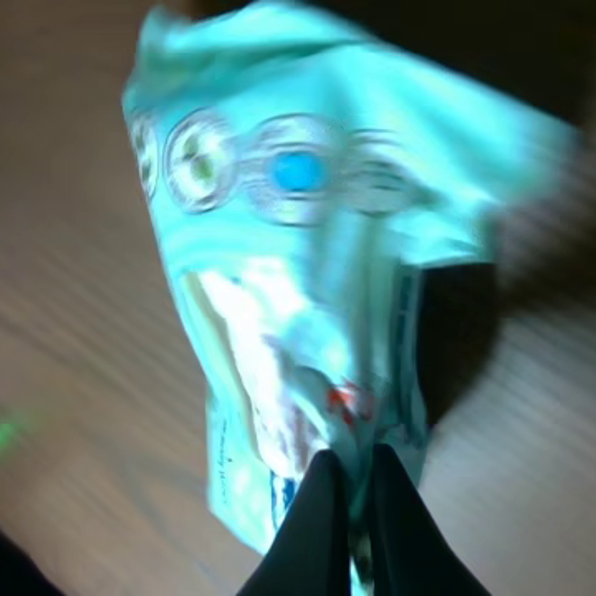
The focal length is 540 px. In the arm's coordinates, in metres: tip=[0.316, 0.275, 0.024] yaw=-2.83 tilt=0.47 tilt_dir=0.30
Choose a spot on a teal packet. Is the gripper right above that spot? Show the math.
Teal packet: pixel (335, 158)
Spot straight below the gripper: (398, 413)
Error right in the picture ≈ -0.008 m
Error up in the picture ≈ 0.055 m
Picture right, in the arm's axes = (cos(yaw), sin(yaw)) = (cos(-2.83), sin(-2.83)) = (-0.952, -0.307)
Picture up, in the arm's axes = (-sin(yaw), cos(yaw)) = (0.307, -0.952)
Move = error right * picture right + error up * picture up = -0.008 * (-0.952, -0.307) + 0.055 * (0.307, -0.952) = (0.025, -0.050) m
Goal = tip + move = (0.316, 0.275) + (0.025, -0.050) = (0.341, 0.225) m
Distance to move = sqrt(0.025^2 + (-0.050)^2) = 0.056 m
Lined up (within 0.02 m)? 0.056 >= 0.02, so no
